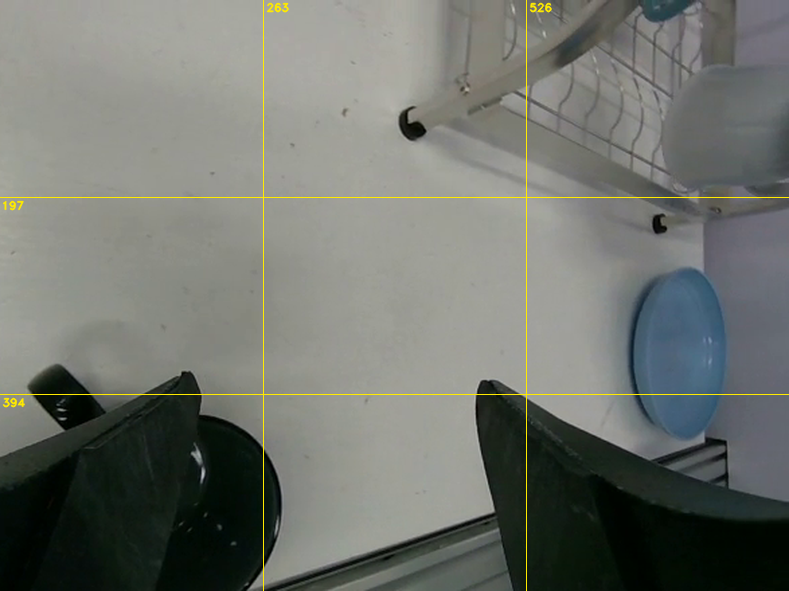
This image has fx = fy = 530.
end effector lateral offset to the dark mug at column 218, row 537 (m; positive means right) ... -0.059
